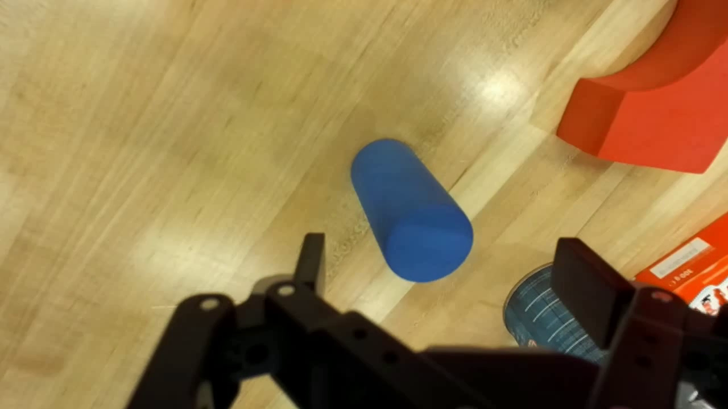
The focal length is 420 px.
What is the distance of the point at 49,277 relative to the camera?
22.8 centimetres

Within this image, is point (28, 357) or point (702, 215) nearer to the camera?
point (28, 357)

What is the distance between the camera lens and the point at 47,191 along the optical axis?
206 millimetres

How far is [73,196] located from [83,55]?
2.78 inches

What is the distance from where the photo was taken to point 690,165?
223 millimetres

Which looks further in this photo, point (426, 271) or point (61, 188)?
point (61, 188)

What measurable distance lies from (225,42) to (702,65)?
8.68 inches

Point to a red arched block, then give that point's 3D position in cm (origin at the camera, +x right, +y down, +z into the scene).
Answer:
[659, 125], at (14.5, -3.9, 20.6)

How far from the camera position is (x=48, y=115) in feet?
0.625

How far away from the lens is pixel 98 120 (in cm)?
19.5

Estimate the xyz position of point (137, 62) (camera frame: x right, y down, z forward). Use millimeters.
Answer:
(-102, -64, 187)

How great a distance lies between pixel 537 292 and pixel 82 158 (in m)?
0.272

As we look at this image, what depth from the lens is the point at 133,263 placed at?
0.765 ft

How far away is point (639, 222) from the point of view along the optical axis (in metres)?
0.285

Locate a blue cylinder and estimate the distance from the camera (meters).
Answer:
(409,199), 0.167 meters

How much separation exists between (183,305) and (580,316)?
0.124m

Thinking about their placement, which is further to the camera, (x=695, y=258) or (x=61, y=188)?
(x=695, y=258)

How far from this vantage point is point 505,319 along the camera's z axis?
302mm

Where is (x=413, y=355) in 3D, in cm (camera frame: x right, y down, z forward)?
(1.0, 3.0, 8.4)
